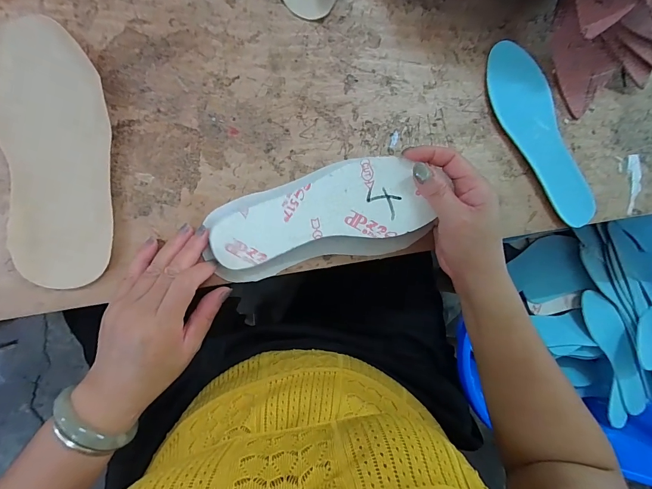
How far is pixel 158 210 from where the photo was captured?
0.312m

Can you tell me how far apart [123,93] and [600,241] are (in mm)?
743

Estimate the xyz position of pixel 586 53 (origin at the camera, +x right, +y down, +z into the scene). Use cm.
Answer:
(29.5, -21.6, 37.7)

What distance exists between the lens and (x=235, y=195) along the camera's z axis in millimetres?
323

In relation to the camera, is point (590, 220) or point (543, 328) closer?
point (590, 220)

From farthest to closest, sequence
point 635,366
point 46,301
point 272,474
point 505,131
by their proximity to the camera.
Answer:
point 635,366
point 505,131
point 46,301
point 272,474

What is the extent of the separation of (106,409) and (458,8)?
0.526m

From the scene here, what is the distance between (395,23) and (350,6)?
0.170 ft

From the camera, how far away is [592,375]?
591 mm

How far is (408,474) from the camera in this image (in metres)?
0.200

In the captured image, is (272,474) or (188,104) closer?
(272,474)

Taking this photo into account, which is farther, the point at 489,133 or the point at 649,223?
the point at 649,223

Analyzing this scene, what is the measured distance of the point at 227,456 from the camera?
0.229m

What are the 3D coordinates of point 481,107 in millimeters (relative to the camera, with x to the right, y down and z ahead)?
(174, -153, 372)

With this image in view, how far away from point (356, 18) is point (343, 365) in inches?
14.54

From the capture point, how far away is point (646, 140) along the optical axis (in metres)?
0.405

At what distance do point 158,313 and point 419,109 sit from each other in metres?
0.323

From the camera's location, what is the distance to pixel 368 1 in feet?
1.184

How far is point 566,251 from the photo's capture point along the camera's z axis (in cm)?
58.0

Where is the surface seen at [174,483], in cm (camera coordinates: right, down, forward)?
(-9.5, 14.9, 20.8)

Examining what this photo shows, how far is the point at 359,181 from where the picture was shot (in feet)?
0.998

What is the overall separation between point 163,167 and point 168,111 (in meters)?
0.056

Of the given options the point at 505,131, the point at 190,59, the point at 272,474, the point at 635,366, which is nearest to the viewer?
the point at 272,474
